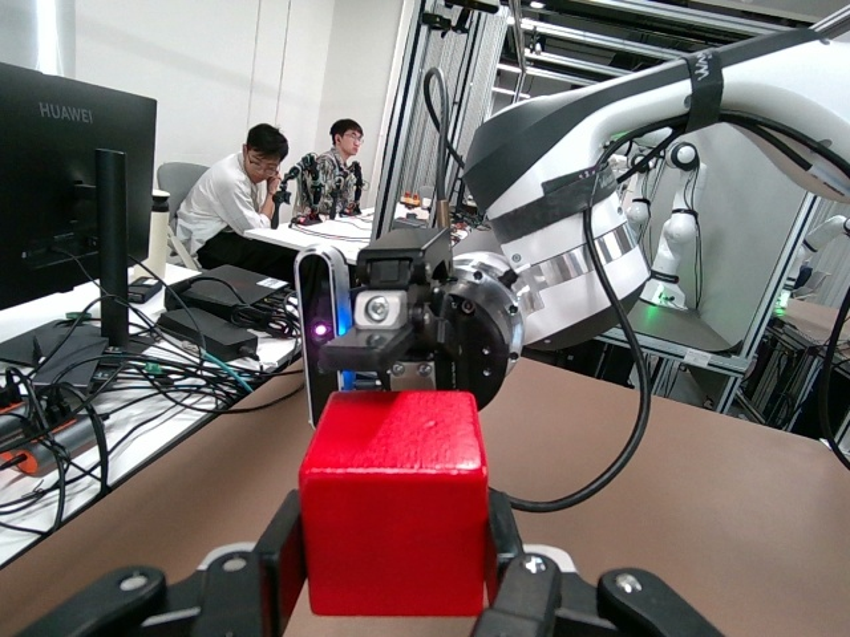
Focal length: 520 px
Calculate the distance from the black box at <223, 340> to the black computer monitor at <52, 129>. My estimate is 430 millimetres.
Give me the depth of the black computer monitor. Depth: 764 millimetres.
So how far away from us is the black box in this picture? Its depth is about 994 millimetres.
